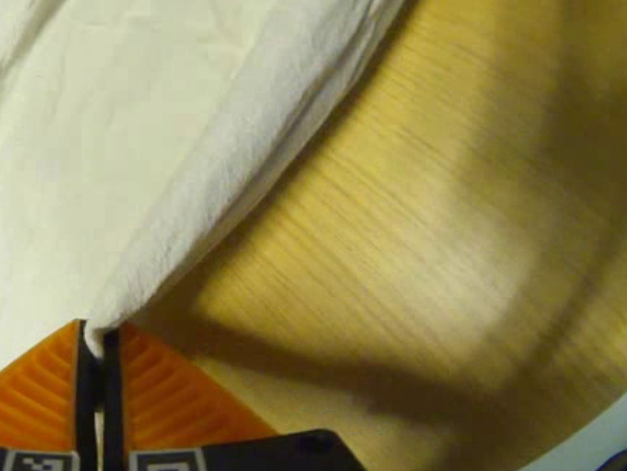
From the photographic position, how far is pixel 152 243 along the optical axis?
131mm

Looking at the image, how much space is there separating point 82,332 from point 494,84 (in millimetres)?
141

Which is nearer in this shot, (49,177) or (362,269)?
(362,269)

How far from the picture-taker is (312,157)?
0.441ft

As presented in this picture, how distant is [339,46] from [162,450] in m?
0.113

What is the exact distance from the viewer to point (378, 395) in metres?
0.128

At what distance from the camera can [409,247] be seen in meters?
0.124

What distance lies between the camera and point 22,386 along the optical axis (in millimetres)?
92

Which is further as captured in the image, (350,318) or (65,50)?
(65,50)

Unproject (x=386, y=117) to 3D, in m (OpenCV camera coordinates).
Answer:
(0.022, -0.035, 0.124)

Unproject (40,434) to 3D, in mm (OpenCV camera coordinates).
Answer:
(-49, 52, 78)

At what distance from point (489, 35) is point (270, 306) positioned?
0.352 ft

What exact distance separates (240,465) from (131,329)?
7.3cm

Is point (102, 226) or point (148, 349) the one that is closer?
point (148, 349)

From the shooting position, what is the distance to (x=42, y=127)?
18.5 centimetres

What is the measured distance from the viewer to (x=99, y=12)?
6.46 inches

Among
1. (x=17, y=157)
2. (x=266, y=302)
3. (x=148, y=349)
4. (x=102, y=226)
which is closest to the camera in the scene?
(x=148, y=349)

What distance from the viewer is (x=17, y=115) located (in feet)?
0.639

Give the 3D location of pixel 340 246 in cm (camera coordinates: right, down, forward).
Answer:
(0.8, 0.4, 13.2)

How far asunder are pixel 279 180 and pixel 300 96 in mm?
32

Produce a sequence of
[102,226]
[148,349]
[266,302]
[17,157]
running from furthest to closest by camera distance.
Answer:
1. [17,157]
2. [102,226]
3. [266,302]
4. [148,349]

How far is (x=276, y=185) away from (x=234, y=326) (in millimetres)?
53

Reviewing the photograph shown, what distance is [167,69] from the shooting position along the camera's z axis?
151mm
